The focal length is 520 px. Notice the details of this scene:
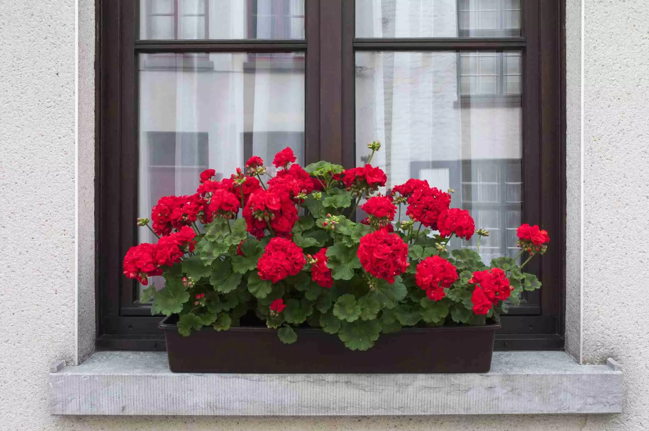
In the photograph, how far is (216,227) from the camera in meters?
1.45

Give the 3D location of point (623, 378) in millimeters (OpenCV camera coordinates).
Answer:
(919, 499, 1598)

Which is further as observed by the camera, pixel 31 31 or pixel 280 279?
pixel 31 31

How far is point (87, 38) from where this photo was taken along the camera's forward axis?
1724 millimetres

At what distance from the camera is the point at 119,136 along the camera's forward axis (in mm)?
1810

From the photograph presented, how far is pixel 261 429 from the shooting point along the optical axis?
158 cm

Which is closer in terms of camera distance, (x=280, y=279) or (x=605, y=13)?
(x=280, y=279)

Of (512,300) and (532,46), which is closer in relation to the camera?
(512,300)

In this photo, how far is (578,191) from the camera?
166cm

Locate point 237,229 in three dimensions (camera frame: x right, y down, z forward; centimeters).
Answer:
(-24, 4, 144)

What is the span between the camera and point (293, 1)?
73.2 inches

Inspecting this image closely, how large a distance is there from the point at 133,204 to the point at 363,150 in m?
0.83

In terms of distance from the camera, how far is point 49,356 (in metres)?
1.62

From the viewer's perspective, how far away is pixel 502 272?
54.4 inches

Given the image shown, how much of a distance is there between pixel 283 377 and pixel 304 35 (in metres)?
1.16

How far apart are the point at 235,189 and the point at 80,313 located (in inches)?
26.2

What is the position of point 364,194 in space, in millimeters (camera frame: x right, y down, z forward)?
(135, -73, 1771)

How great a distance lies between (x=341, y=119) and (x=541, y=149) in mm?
699

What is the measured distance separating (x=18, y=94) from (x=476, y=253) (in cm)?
151

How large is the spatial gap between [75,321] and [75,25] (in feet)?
3.06

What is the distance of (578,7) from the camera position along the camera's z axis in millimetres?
1684
